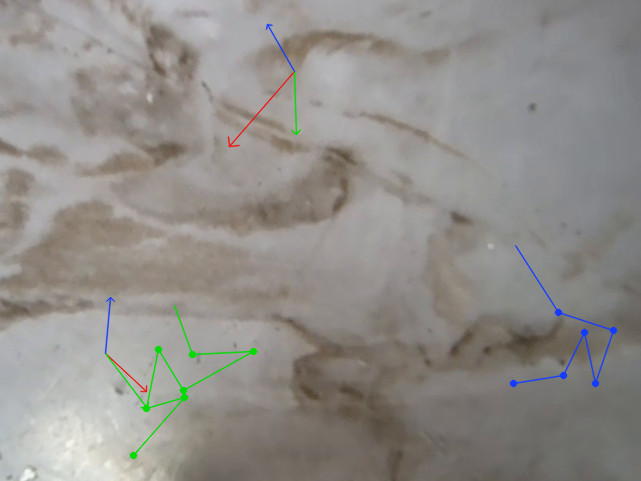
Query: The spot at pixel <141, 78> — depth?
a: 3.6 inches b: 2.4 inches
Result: a
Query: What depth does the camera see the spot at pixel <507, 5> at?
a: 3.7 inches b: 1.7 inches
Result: a
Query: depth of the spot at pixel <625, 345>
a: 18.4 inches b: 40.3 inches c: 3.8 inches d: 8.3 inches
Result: c
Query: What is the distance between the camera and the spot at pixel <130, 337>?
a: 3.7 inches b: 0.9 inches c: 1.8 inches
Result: a
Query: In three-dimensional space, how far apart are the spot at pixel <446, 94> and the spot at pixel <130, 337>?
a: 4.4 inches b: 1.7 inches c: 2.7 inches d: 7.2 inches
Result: c
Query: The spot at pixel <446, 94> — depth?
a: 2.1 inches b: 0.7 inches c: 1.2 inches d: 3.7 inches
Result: d
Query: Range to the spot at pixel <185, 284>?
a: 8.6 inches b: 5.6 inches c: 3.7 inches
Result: c
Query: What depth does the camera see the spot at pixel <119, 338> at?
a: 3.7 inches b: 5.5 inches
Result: a
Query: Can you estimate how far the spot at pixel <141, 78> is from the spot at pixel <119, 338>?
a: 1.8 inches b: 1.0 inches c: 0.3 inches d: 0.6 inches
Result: a
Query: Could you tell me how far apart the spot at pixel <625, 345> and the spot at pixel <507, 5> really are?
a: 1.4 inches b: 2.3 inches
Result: b
